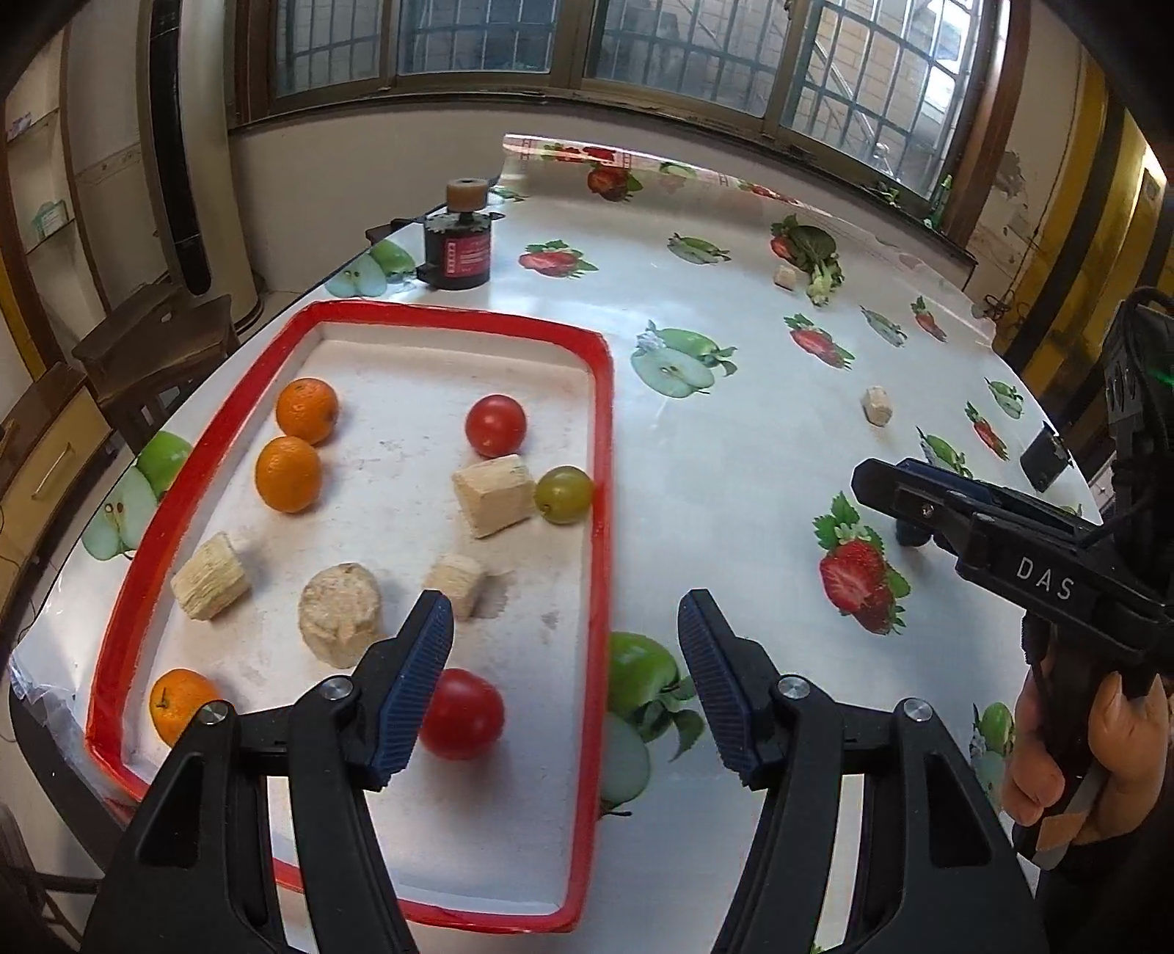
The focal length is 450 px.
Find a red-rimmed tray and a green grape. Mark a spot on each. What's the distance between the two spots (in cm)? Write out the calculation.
Red-rimmed tray: pixel (604, 470), depth ≈ 20.7 cm
Green grape: pixel (563, 496), depth ≈ 20.0 cm
Gap across the image ≈ 2.2 cm
Depth gap = 20.7 - 20.0 = 0.7 cm
Total distance = sqrt(gap across the image^2 + depth gap^2) = sqrt(2.2^2 + 0.7^2) = 2.3 cm
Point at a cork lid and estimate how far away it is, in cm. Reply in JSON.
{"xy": [466, 194], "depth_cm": 28.8}
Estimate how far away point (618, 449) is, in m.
0.251
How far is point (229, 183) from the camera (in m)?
1.080
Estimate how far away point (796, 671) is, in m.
0.178
